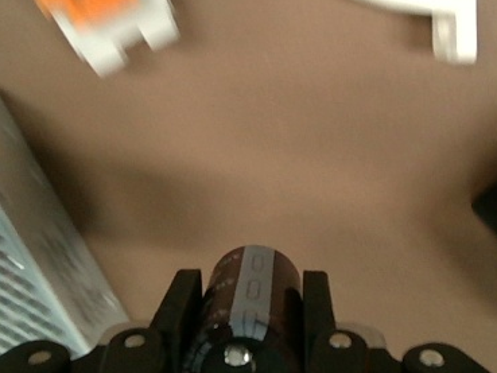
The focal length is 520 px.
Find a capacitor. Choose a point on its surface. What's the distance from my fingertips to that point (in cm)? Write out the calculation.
Where the fingertips would meet: pixel (250, 320), depth ≈ 16.4 cm
Capacitor: pixel (244, 366), depth ≈ 12.1 cm
Forward = object depth − fingertip depth = 12.1 − 16.4 = -4.3 cm
Right of the fingertips ≈ 0.1 cm
Down from the fingertips ≈ -0.5 cm
Distance = √(forward² + right² + down²) = √((-4.3)² + 0.1² + (-0.5)²) = 4.3 cm
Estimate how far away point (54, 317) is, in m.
0.183
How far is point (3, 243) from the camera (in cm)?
17.3
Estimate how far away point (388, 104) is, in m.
0.211
